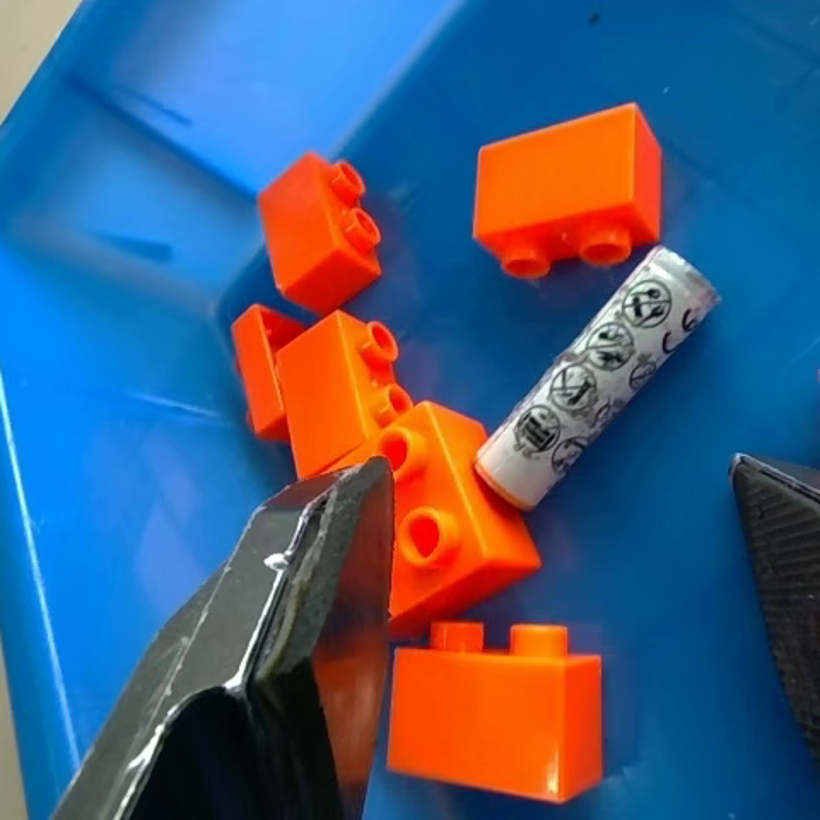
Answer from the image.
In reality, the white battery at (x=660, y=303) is 1.3 cm wide.
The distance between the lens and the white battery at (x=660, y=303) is 10.4 cm.
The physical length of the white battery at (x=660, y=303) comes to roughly 4.7 cm.
